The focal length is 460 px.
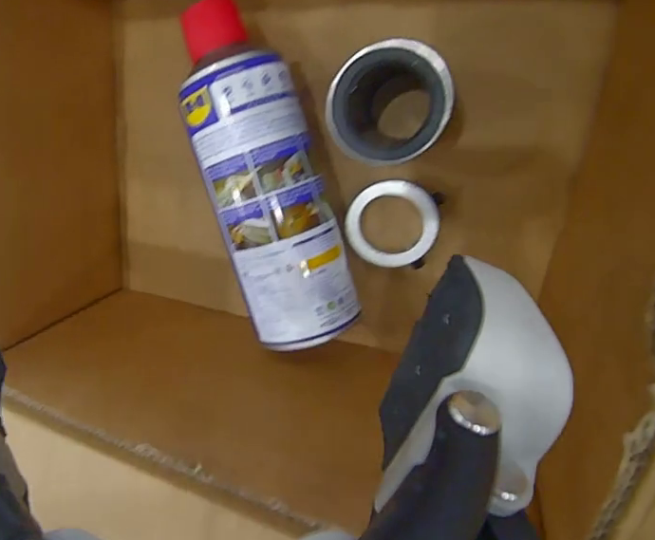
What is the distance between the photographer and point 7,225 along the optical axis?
23.0 cm

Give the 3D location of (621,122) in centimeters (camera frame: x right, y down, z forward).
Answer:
(11.8, -5.9, 20.5)

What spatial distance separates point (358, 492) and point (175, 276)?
21.5 centimetres

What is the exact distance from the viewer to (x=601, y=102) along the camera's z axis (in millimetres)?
238

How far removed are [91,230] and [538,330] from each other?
11.70 inches

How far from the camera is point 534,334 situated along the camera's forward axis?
0.088 metres

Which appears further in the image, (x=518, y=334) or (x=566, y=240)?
(x=566, y=240)

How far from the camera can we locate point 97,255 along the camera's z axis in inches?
12.22

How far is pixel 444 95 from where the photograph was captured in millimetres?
196

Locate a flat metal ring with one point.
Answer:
[393,223]

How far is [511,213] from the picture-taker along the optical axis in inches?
10.70

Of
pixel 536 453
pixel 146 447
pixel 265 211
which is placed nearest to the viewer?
pixel 536 453

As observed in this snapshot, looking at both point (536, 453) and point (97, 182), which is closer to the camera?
point (536, 453)

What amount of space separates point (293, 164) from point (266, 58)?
5.5 cm

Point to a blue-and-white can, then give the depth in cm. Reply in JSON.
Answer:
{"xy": [266, 184], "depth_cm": 23.6}

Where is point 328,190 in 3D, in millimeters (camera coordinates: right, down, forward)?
(0, -50, 293)

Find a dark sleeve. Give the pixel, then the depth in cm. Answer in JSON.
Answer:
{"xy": [389, 102], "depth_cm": 26.3}

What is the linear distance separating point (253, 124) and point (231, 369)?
0.141 m

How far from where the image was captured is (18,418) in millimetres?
209

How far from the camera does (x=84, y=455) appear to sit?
0.201 m
